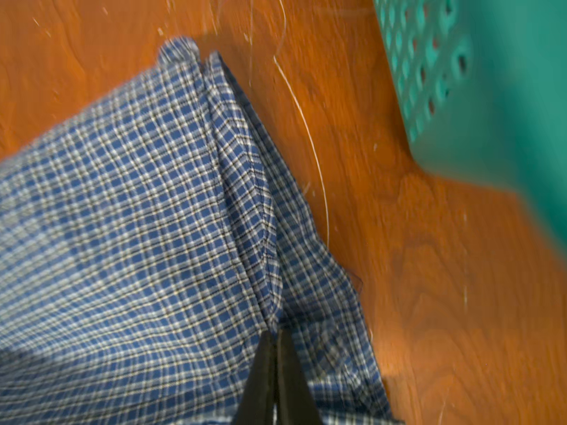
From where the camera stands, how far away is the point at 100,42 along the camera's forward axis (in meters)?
0.139

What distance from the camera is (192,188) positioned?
109 mm

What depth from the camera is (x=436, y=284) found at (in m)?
0.116

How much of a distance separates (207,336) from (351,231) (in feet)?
0.274

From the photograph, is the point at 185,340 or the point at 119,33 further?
the point at 119,33

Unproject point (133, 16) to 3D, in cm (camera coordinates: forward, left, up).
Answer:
(13.7, 8.9, 10.9)

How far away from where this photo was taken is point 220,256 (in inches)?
4.37

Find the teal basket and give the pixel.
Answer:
(538, 110)

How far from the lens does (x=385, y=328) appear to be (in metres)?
0.118

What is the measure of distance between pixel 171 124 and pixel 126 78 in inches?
2.34

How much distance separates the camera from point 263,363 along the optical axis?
0.074 metres

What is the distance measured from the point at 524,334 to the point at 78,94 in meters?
0.263

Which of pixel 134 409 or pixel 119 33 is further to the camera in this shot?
pixel 119 33

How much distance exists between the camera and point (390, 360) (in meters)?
0.118

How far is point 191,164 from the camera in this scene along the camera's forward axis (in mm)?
109

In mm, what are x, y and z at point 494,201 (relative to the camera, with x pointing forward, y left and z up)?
(114, -99, 5)

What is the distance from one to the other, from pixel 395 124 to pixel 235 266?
0.103 meters

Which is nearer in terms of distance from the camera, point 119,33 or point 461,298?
point 461,298
